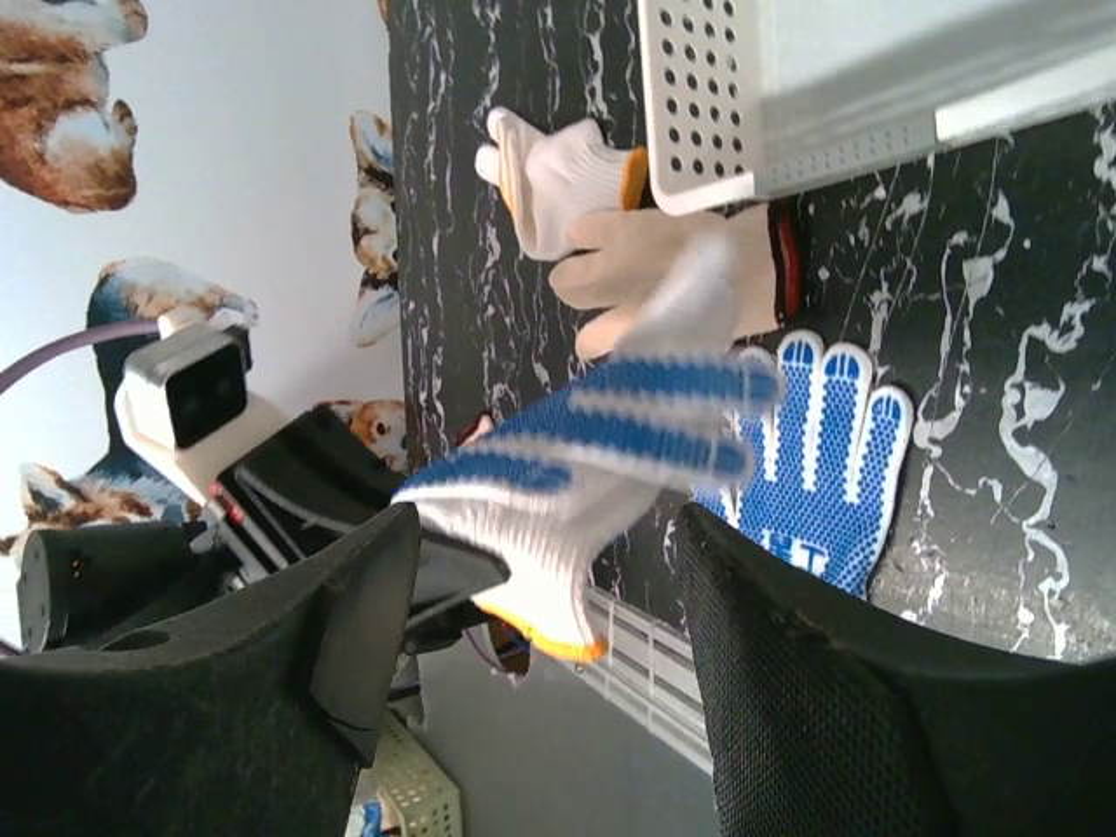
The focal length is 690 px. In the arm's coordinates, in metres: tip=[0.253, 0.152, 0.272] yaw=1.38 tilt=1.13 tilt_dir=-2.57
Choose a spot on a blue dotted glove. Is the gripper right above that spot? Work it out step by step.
Blue dotted glove: pixel (815, 504)
Where the gripper would land: (1048, 423)
Offset right in the picture ≈ -0.110 m
Offset up in the picture ≈ -0.061 m
Picture right, in the arm's axes = (cos(yaw), sin(yaw)) = (cos(1.38), sin(1.38)) = (0.190, 0.982)
Picture up, in the arm's axes = (-sin(yaw), cos(yaw)) = (-0.982, 0.190)
Move = offset right × picture right + offset up × picture up = -0.110 × (0.190, 0.982) + (-0.061) × (-0.982, 0.190) = (0.039, -0.120) m
Target = tip + move = (0.253, 0.152) + (0.039, -0.120) = (0.292, 0.032) m
Length of the move = √(0.039² + (-0.120)²) = 0.126 m
Lined up (within 0.02 m)? 0.126 ≥ 0.02, so no
